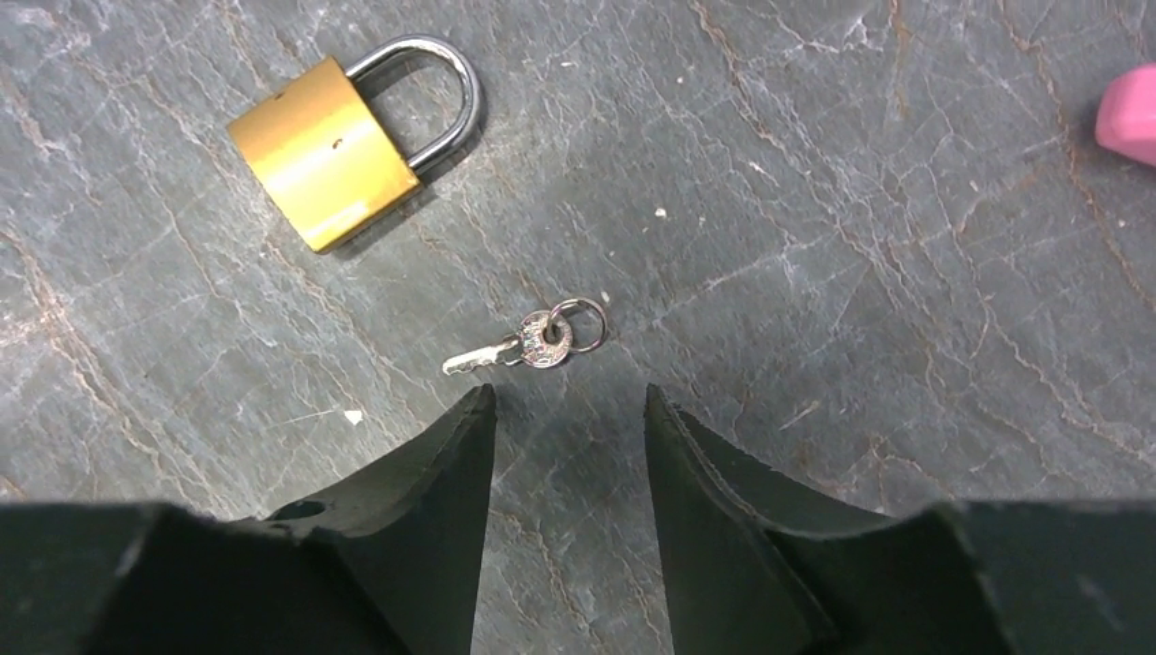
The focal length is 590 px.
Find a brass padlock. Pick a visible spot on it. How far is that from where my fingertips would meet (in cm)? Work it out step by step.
Where the fingertips would meet: pixel (570, 397), depth ≈ 14.9 cm
Brass padlock: pixel (330, 167), depth ≈ 13.8 cm
Forward = object depth - fingertip depth = 13.8 - 14.9 = -1.1 cm
Right of the fingertips ≈ -5.6 cm
Down from the fingertips ≈ -5.5 cm
Straight-line distance = √(forward² + right² + down²) = √((-1.1)² + (-5.6)² + (-5.5)²) = 7.9 cm
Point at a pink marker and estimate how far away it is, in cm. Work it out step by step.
Position in the image: (1125, 119)
Edges: (1126, 74), (1126, 156)
Apparent size = 156 - 74 = 82 px
Real size ≈ 1.9 cm
Depth = focal length · real size / apparent size = 590 · 1.9 / 82 = 13.7 cm
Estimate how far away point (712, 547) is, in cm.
7.6
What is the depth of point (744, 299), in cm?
15.5
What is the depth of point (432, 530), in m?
0.082
